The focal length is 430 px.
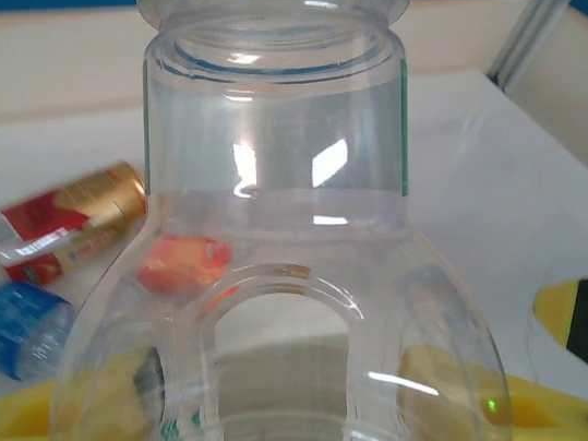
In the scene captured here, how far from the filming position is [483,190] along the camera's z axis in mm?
558

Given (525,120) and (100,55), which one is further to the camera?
(525,120)

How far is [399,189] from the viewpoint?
540 mm

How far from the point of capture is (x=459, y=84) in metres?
0.716

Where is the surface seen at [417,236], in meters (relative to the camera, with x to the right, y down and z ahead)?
(0.138, 0.018, 0.490)

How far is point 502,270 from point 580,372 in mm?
117

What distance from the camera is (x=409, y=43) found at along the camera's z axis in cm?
65.9

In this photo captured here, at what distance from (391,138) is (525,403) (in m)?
0.555

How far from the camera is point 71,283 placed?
0.378m

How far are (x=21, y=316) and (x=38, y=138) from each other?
27.3cm

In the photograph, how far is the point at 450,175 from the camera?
56.6 centimetres

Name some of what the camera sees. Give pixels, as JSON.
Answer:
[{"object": "clear bottle", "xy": [274, 225]}]

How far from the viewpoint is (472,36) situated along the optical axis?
0.702 m

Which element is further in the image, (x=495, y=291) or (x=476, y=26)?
(x=476, y=26)

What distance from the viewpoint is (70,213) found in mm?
352

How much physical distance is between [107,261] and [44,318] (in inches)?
4.23

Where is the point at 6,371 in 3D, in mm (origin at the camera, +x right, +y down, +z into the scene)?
(-202, 106, 291)

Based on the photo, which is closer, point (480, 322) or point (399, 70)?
point (480, 322)
